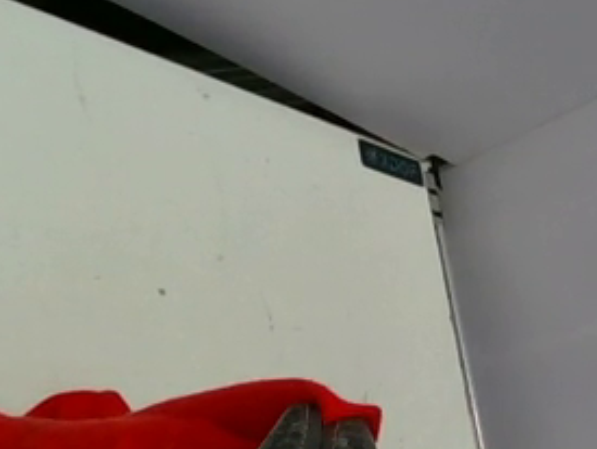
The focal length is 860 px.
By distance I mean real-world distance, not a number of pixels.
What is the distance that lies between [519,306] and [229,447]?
0.833m

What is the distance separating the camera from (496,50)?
0.853 metres

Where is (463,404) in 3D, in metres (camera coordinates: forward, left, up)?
(0.902, -0.180, -0.195)

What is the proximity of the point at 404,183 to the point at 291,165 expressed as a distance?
18.4 cm

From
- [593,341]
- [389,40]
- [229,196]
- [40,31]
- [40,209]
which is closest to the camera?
[40,209]

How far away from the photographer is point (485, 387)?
980mm

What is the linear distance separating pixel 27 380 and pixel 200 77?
34.1 centimetres

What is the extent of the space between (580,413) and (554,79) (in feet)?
1.170

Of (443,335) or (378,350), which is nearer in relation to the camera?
(378,350)

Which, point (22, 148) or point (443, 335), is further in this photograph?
point (443, 335)

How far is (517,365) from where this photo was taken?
0.954 m

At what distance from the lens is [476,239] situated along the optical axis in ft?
3.365

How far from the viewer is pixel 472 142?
1.018 meters

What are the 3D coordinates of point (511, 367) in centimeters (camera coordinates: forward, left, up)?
(96.0, -24.6, -16.5)

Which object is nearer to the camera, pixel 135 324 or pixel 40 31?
pixel 135 324

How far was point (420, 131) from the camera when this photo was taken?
993 millimetres

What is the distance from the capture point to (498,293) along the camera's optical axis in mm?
991

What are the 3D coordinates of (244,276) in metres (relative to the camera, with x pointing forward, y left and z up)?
(0.744, 0.046, -0.046)

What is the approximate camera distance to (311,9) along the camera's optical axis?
786mm

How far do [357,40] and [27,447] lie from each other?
2.212 feet

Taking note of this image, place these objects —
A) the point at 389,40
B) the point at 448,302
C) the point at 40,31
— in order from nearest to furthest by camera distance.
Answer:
the point at 40,31
the point at 389,40
the point at 448,302

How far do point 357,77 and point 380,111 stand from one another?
3.02 inches

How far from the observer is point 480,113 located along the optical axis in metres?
0.962
